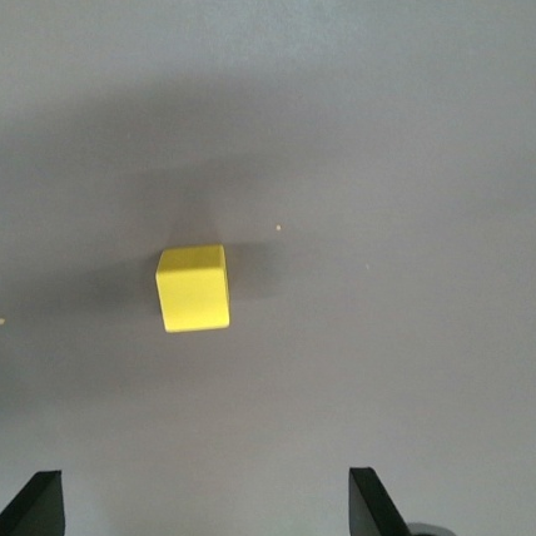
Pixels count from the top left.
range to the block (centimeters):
36.1
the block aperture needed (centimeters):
5.3
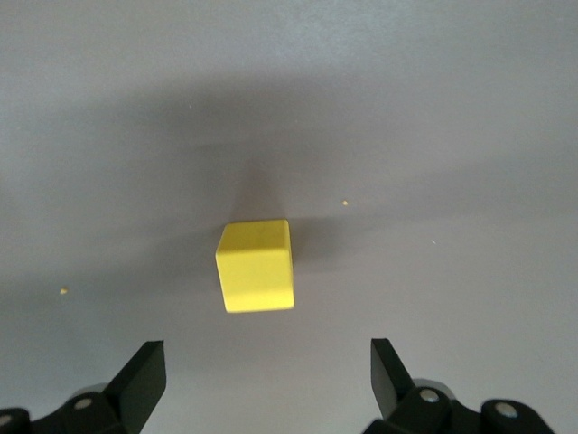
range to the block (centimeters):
24.3
